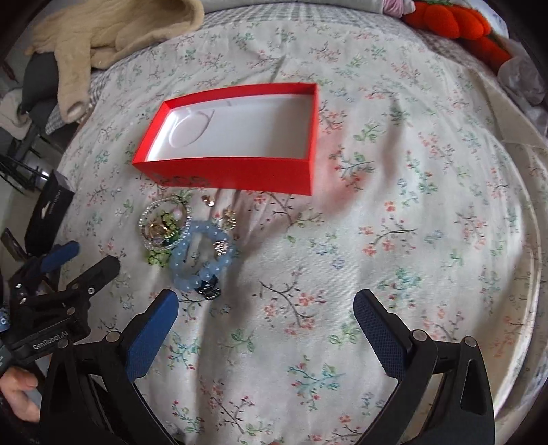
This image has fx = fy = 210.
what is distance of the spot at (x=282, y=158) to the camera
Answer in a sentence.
The distance from the camera to the spot at (x=282, y=158) is 13.8 cm.
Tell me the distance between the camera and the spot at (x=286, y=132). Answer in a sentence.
The camera sees the spot at (x=286, y=132) at a depth of 16.2 cm.
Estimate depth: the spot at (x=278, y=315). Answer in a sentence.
The depth of the spot at (x=278, y=315) is 15.8 cm.
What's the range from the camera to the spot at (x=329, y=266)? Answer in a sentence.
The z-distance from the camera to the spot at (x=329, y=266) is 16.7 cm.
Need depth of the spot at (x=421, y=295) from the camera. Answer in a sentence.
The spot at (x=421, y=295) appears at a camera distance of 14.5 cm.
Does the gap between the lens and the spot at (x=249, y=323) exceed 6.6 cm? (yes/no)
yes
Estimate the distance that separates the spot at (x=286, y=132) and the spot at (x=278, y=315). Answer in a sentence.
From the spot at (x=286, y=132) to the spot at (x=278, y=315) it is 15.0 cm.
